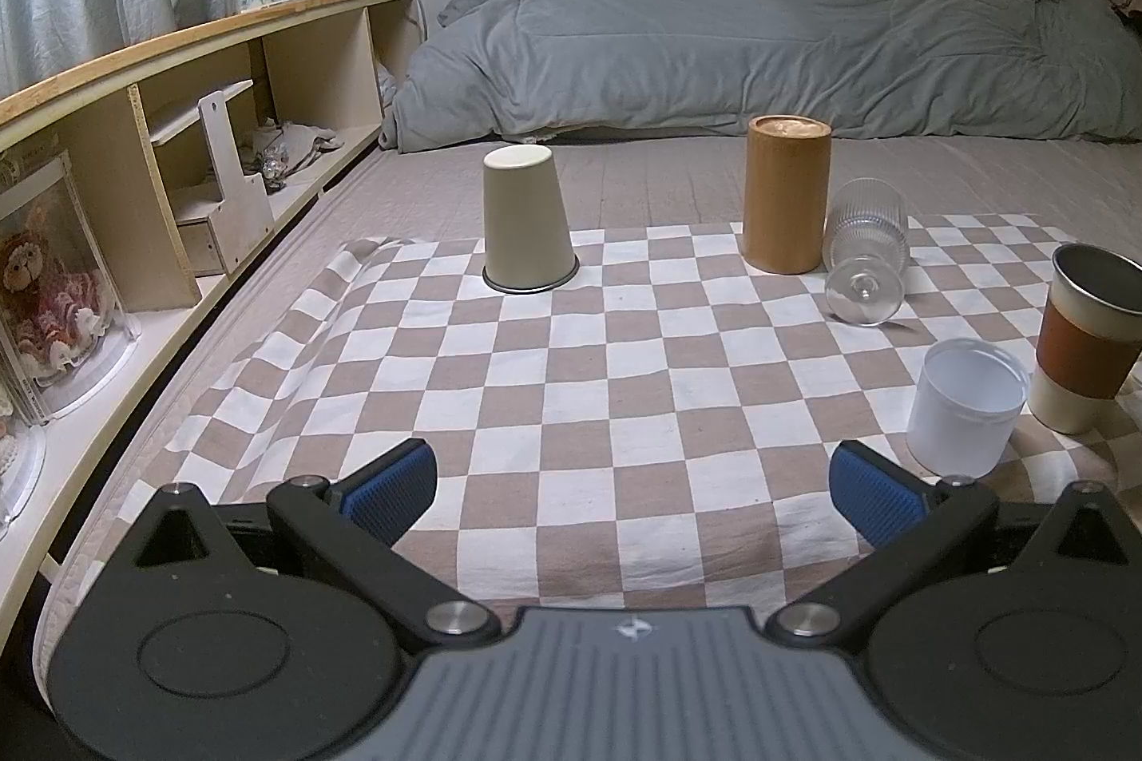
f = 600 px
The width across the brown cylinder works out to 3 inches.
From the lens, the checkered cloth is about 14 inches away.
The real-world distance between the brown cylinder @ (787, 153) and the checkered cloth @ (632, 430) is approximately 10 inches.
